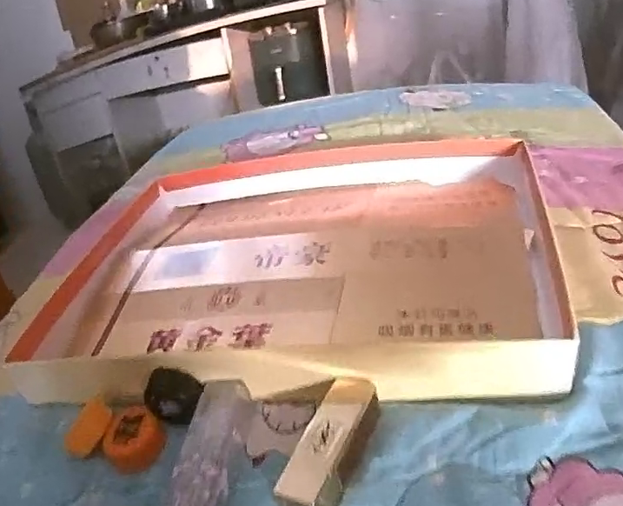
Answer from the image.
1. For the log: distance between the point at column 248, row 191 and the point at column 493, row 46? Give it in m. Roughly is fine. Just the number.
1.89
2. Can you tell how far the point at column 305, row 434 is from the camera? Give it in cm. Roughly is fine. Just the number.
20
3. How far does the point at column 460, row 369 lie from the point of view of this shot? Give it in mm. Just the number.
202
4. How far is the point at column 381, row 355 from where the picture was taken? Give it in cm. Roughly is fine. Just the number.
21
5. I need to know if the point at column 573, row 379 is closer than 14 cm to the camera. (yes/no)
no
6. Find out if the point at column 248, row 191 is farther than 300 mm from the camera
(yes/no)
yes
